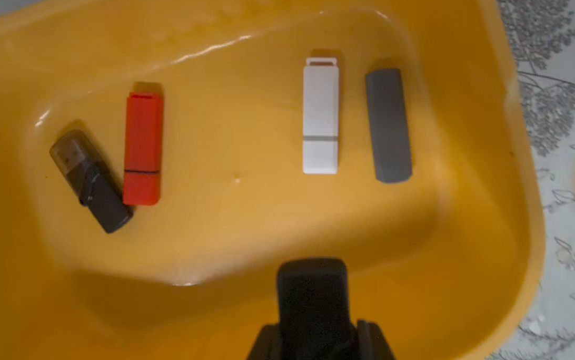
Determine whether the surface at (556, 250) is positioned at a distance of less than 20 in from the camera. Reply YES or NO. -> YES
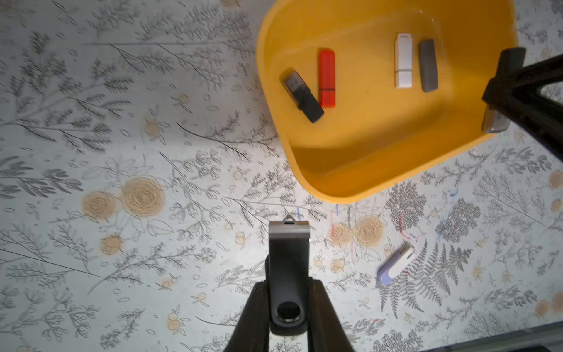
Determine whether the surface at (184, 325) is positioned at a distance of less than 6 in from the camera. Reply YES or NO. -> NO
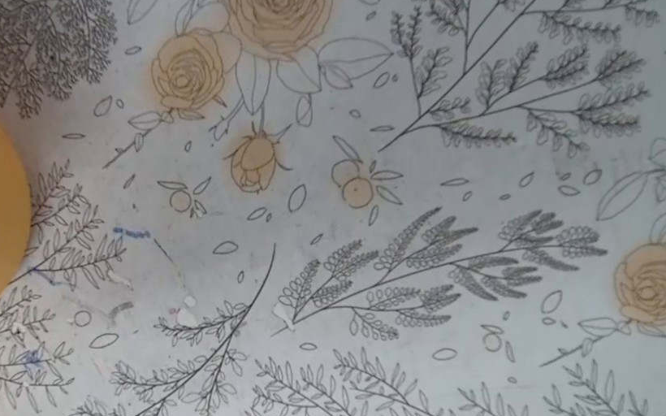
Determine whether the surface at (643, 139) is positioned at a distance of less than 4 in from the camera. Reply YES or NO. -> NO
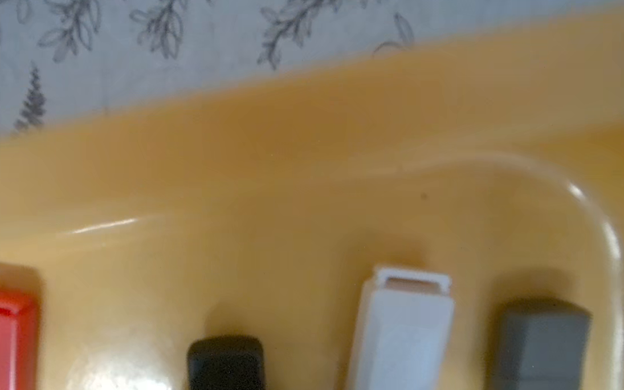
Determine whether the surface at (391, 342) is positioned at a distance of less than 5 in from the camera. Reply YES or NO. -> YES
